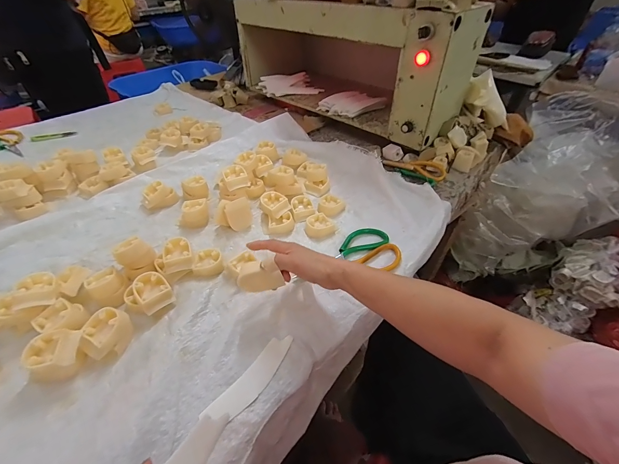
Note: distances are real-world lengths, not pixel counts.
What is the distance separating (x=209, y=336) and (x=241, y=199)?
0.259m

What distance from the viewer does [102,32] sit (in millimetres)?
2010

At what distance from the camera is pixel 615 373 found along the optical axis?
20.8 centimetres

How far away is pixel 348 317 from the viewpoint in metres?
0.455

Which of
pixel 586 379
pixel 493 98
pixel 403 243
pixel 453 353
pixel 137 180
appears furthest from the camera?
pixel 493 98

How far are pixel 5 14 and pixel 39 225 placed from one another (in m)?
0.872

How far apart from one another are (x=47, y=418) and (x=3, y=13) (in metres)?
1.262

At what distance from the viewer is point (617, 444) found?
0.189 m

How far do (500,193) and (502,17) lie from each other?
1075 mm

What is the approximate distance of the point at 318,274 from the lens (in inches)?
15.06

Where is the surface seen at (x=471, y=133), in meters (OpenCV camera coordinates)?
(0.408, -0.250, 0.756)

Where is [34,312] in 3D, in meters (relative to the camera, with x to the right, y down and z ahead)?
(-0.412, 0.120, 0.436)

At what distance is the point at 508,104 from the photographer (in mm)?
1950

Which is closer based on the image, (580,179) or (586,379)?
(586,379)

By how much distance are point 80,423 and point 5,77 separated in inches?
50.02

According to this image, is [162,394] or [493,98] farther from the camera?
[493,98]

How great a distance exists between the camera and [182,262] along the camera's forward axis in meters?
0.500

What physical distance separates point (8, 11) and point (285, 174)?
1110 millimetres

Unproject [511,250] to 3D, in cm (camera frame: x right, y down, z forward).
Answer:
(71.8, 6.7, 108.2)

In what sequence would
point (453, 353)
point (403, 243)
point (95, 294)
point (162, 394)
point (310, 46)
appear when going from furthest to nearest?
point (310, 46)
point (403, 243)
point (95, 294)
point (162, 394)
point (453, 353)

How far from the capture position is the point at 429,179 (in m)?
0.696

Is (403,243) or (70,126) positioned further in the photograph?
(70,126)

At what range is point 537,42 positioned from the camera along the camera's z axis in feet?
4.176
